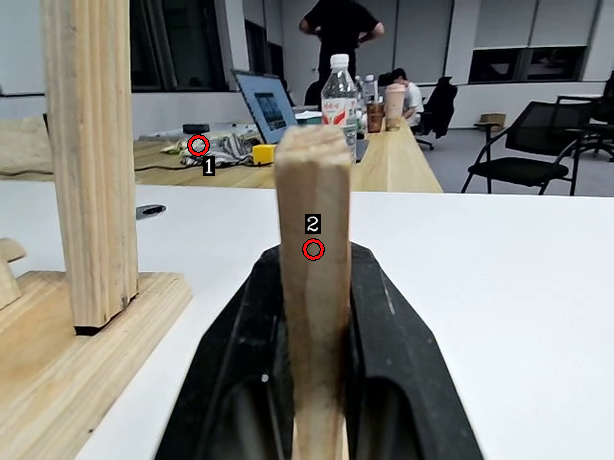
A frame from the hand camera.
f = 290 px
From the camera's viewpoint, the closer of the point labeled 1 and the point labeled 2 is the point labeled 2.
